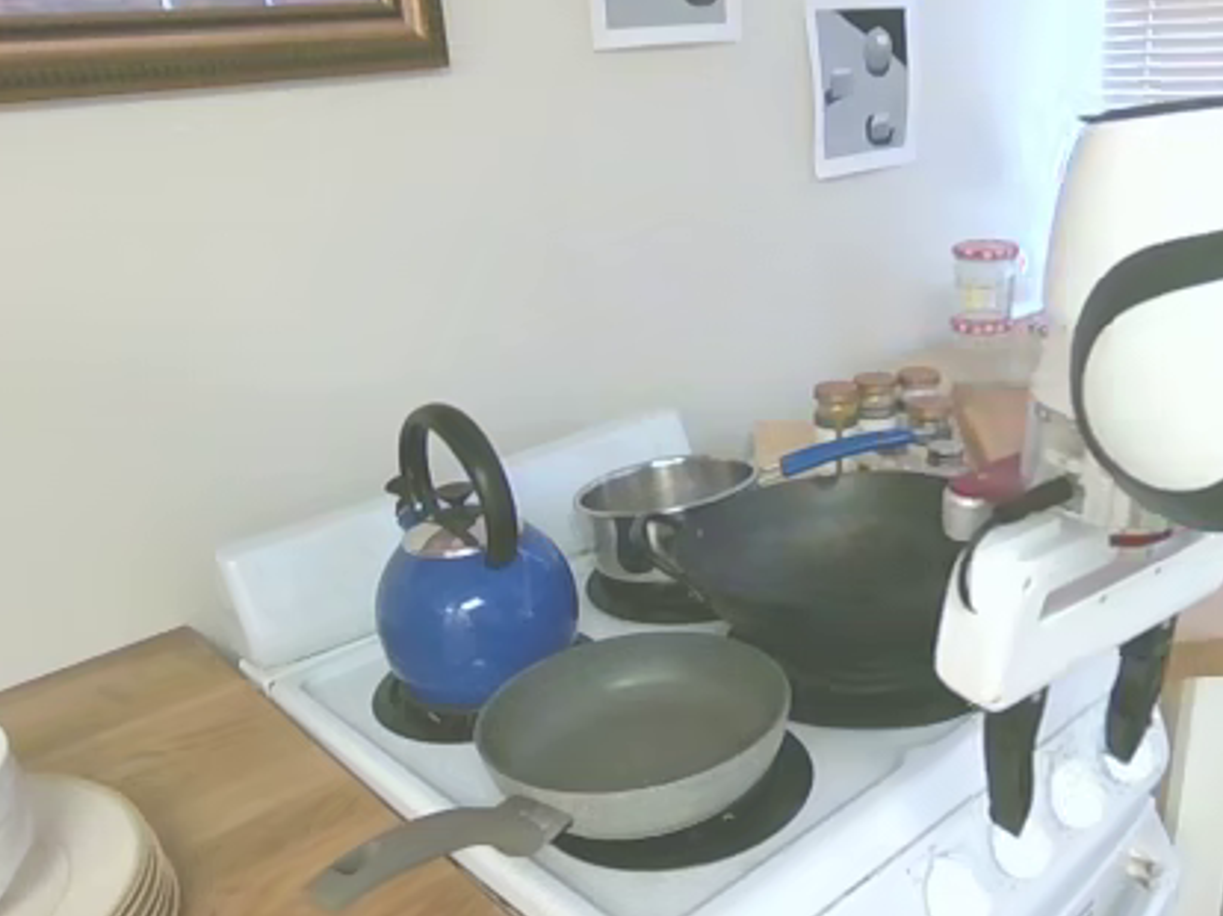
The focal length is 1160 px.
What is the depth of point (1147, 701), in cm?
62.3
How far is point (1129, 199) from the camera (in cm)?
46.4
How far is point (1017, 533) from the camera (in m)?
0.512
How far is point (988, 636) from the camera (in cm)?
50.7
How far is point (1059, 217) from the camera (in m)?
0.496
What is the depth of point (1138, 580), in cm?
56.0
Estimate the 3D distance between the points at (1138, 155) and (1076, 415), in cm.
11.3
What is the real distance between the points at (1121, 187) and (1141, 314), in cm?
10.9
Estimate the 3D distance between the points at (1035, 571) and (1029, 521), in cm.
2.4
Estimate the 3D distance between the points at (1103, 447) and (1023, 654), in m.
0.143
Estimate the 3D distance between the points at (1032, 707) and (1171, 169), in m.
0.250
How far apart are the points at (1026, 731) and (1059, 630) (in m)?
0.058
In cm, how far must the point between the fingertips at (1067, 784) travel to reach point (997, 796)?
5.1
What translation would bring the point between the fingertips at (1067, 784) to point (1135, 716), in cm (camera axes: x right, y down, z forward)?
3.7, -3.6, 0.1
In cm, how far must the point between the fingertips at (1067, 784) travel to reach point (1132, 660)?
7.5
